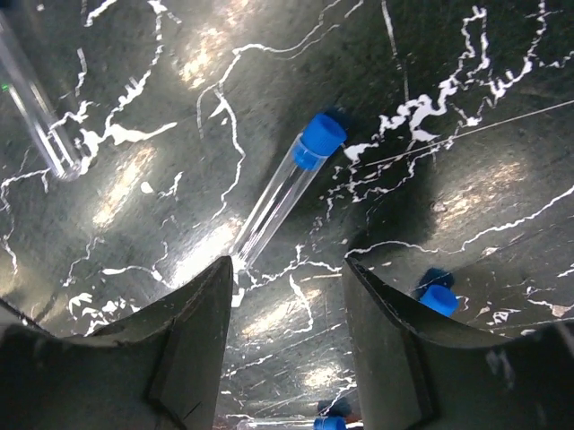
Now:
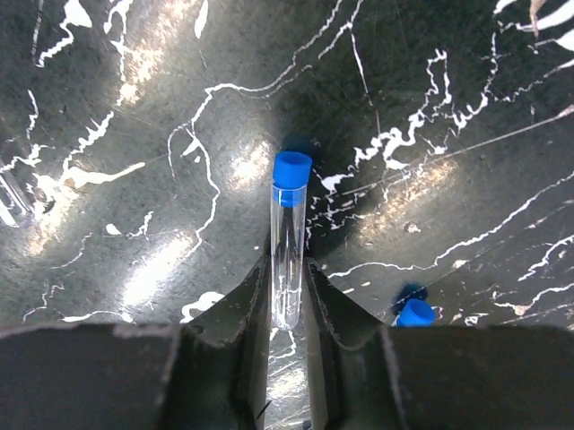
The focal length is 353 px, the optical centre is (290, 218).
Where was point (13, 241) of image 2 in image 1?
[64, 193]
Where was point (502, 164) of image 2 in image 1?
[545, 140]
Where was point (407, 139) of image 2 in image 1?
[437, 108]
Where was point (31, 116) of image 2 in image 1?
[80, 75]
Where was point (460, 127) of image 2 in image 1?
[497, 96]
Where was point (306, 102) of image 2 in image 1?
[331, 65]
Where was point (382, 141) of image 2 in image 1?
[410, 109]
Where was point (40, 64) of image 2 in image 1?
[88, 24]
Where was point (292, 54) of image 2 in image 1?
[320, 12]
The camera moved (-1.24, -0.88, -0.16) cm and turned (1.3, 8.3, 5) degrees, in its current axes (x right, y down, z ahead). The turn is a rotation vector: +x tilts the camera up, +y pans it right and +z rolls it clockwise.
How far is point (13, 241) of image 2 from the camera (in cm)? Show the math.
Match in image 1: (64, 193)
Lens distortion: small
With the camera's turn undone = (64, 193) rotated by (-1.3, -8.3, -5) degrees = (-17, 223)
Shift in x = -17 − 13 = -30 px
Pixels from centre = -17 − 290 = -307 px
Depth = (focal length × move right − pixels from centre × move ahead) / shift = (353 × (-1.24) − (-307) × (-0.16)) / (-30) = (-437.72 − 49.12) / (-30) = -486.84 / (-30) = 16.2 cm
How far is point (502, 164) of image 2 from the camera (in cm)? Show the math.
Match in image 1: (545, 140)
Lens distortion: small
With the camera's turn undone = (545, 140) rotated by (-1.3, -8.3, -5) degrees = (467, 137)
Shift in x = 467 − 502 = -35 px
Pixels from centre = 467 − 290 = 177 px
Depth = (focal length × move right − pixels from centre × move ahead) / shift = (353 × (-1.24) − 177 × (-0.16)) / (-35) = (-437.72 − (-28.32)) / (-35) = -409.4 / (-35) = 11.7 cm
